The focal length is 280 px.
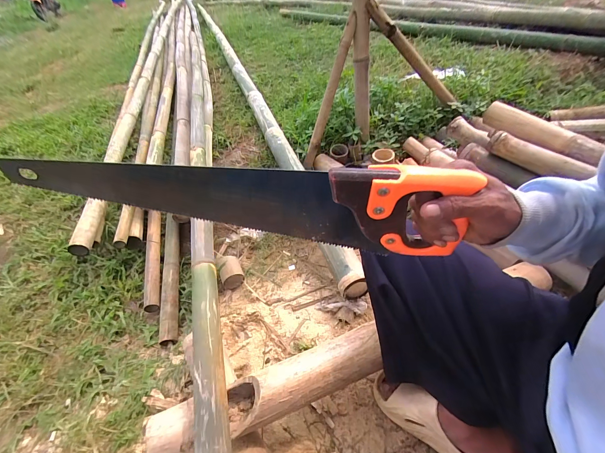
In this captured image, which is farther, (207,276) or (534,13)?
(534,13)

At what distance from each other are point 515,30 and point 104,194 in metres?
1.93

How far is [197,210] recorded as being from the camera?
1.062 feet

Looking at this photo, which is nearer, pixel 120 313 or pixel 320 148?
pixel 120 313

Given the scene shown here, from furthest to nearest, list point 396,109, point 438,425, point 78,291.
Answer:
point 396,109 > point 78,291 > point 438,425

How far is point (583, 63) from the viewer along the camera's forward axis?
124.3 cm

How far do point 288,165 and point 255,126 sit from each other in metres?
0.44

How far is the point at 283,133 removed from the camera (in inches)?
46.98

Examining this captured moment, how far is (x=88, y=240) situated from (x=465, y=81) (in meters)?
1.58

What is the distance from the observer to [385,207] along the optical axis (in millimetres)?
291

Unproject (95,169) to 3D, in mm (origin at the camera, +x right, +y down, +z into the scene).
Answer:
(-217, -60, 290)

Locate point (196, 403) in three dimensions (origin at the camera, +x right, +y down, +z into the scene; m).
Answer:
(-0.166, 0.278, 0.432)

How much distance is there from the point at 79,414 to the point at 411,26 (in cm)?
217.2

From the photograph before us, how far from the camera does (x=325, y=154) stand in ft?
3.67

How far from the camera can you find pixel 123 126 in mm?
1314

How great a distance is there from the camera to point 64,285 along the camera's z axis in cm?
91.9

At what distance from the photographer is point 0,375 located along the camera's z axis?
72.7cm

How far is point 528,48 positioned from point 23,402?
2239mm

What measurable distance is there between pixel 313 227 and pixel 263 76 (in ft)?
5.26

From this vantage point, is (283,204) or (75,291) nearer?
(283,204)

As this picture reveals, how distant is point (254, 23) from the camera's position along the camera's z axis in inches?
91.61

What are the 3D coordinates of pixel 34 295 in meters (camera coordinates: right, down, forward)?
(-0.886, 0.229, 0.903)

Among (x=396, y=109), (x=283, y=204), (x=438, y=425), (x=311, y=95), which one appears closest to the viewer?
(x=283, y=204)
